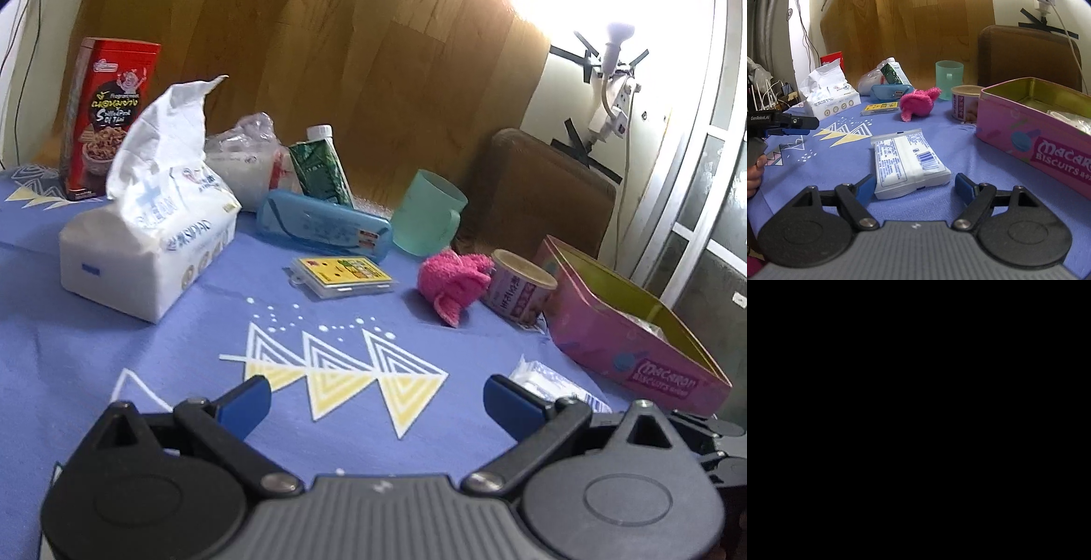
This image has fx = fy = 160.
Work out how far the large tissue pack at (832,97) is from the pink towel at (919,103). Answer in meters.
0.242 m
Please tell me the depth of the pink towel at (919,103) as seen from the camera. Answer in meters.
0.301 m
is the brown chair at (1027,58) closer than 0.7 m to the camera
Yes
How far does the large tissue pack at (832,97) lie from the point of view of this shot (meters)?
0.376 m
Is the spot at (996,87) farther from the camera than the spot at (919,200), or is it the other way around?
The spot at (996,87)
depth of the spot at (807,218)
Answer in meters.
0.050 m
Which of the spot at (1024,164) and the spot at (1013,185) is the camera farther from?
The spot at (1024,164)
Estimate the distance between the camera and the open pink biscuit tin at (1033,138). Answer in meters.
0.148 m
